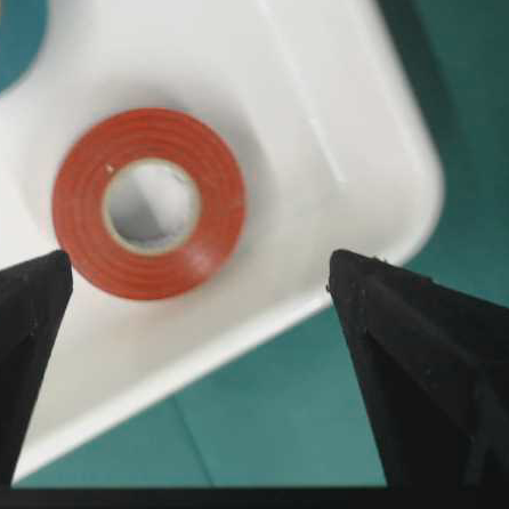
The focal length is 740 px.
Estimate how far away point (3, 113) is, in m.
0.282
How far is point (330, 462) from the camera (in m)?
0.333
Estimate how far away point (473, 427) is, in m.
0.095
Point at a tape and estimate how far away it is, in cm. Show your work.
Location: (178, 258)
Edges: (53, 204), (244, 204)
Size in the image = 244 - 53 = 191 px
True size ~ 7.3 cm
Distance from the camera = focal length * true size / size in the image = 740 * 7.3 / 191 = 28.3 cm
